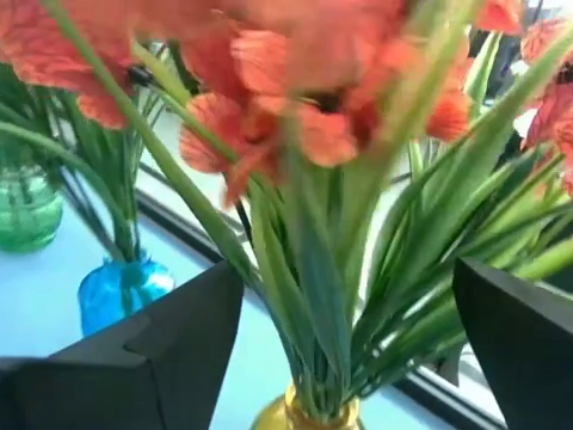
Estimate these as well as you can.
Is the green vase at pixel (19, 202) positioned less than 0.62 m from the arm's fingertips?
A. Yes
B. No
A
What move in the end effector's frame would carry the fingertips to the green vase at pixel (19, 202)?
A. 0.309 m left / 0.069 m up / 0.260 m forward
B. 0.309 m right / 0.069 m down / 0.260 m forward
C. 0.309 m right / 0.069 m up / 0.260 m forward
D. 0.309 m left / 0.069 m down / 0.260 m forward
D
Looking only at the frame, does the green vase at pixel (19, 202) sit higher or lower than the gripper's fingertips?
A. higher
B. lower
A
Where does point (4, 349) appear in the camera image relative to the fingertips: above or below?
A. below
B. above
A
